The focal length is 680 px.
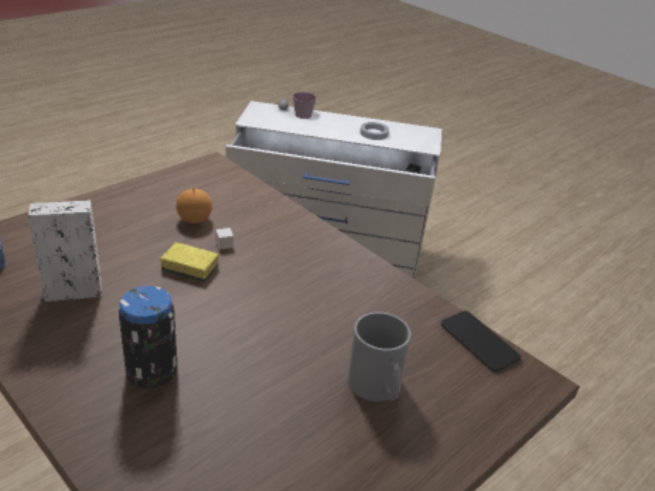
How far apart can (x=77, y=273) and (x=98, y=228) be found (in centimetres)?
23.1

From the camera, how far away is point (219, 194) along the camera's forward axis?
5.027 ft

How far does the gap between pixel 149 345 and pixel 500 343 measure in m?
0.596

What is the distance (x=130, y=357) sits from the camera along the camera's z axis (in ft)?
3.304

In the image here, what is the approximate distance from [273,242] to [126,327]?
1.553 feet

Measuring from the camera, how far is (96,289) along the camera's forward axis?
1199 millimetres

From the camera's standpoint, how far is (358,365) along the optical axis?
40.94 inches

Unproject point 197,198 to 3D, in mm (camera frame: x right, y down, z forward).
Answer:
(-266, -95, 1389)

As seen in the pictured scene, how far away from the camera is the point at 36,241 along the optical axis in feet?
3.659

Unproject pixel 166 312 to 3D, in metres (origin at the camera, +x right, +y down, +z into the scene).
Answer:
(-0.233, 0.096, 0.980)

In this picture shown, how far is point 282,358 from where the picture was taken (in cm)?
112.3

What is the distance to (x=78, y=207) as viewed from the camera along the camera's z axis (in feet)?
3.666

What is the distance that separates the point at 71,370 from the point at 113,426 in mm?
141

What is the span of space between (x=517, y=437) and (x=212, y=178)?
0.904m

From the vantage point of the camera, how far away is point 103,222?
1.402m

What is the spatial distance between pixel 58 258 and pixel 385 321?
559mm

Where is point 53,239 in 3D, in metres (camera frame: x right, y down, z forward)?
(-0.454, -0.009, 1.121)

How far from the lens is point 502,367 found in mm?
1141
